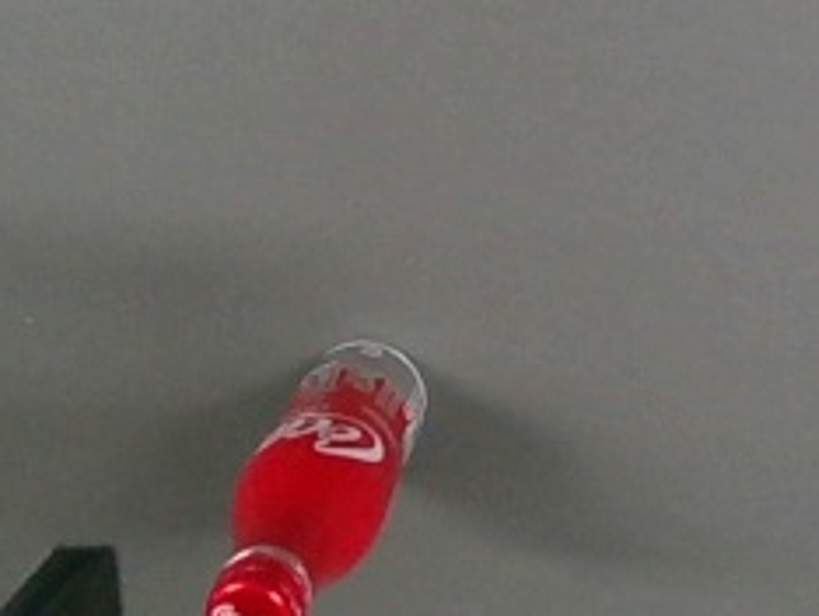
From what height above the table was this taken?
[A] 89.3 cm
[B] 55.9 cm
B

